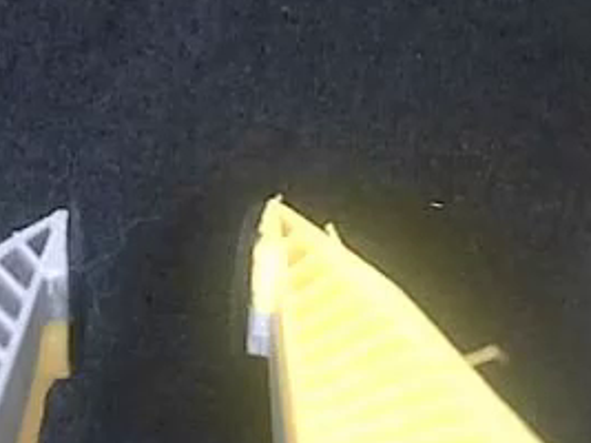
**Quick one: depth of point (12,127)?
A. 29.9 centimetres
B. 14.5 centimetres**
B

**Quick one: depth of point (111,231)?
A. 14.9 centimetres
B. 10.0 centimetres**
A

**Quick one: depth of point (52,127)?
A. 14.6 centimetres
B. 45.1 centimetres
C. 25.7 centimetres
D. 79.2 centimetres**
A

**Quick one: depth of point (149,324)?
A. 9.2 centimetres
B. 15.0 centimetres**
B

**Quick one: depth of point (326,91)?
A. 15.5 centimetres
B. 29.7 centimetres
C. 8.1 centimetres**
A

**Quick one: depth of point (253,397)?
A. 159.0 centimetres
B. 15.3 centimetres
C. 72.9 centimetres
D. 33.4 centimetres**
B

